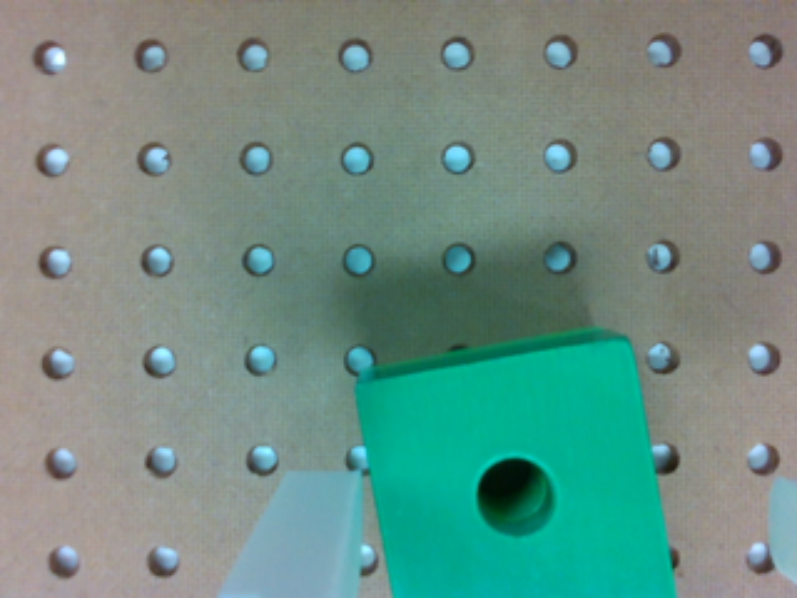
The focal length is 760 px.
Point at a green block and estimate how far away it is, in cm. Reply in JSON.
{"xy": [516, 487], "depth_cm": 17.8}
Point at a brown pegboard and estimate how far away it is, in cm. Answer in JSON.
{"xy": [511, 105], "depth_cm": 18.6}
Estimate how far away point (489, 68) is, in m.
0.19
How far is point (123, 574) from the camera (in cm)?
19.1
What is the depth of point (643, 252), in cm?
18.7
